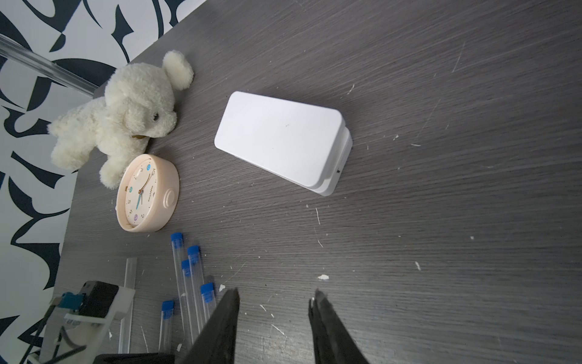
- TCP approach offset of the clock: 229 mm
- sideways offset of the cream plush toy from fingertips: 246 mm to the left
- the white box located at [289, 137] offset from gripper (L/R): 7 mm to the right
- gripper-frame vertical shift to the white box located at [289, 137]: 39 mm up
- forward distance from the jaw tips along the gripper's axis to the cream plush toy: 242 mm
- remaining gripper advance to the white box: 125 mm
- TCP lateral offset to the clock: 219 mm to the left
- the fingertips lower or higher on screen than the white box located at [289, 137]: lower
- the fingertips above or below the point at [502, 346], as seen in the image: above
